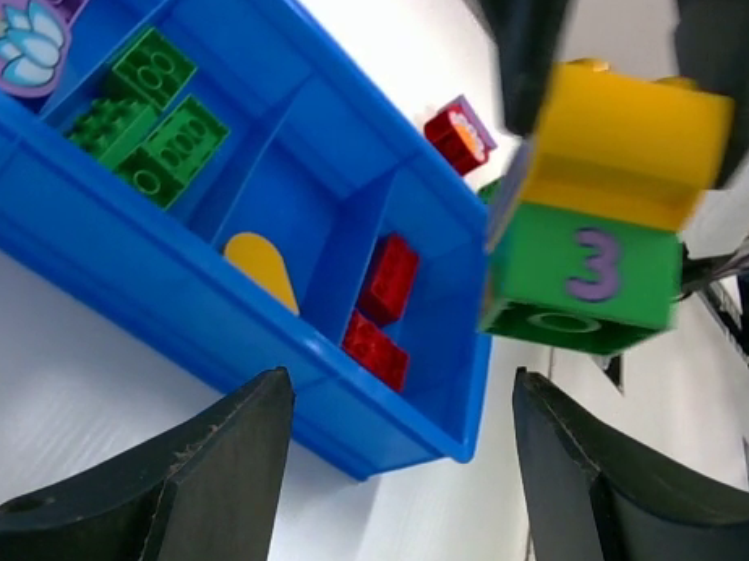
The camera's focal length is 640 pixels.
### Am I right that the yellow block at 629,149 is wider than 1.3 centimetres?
Yes

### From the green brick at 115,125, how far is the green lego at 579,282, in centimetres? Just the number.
27.7

